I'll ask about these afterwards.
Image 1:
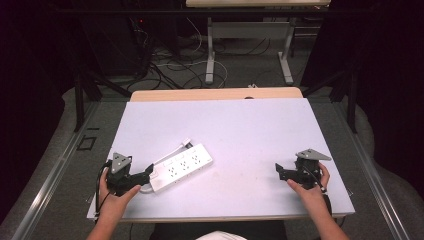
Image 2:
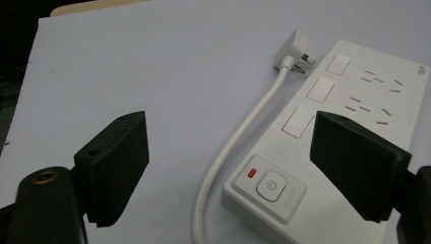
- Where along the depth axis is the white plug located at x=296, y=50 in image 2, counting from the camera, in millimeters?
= 217
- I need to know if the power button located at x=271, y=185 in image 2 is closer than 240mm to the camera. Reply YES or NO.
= YES
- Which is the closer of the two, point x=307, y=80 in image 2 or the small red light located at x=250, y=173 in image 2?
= small red light located at x=250, y=173 in image 2
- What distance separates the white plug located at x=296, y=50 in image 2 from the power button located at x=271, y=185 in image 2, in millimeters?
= 145
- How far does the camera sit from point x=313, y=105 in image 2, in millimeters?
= 175
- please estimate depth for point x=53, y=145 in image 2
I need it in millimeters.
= 189
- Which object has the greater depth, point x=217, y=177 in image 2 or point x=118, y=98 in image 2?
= point x=118, y=98 in image 2
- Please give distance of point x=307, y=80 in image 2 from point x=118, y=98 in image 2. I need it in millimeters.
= 182
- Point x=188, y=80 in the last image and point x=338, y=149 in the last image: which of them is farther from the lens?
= point x=188, y=80 in the last image
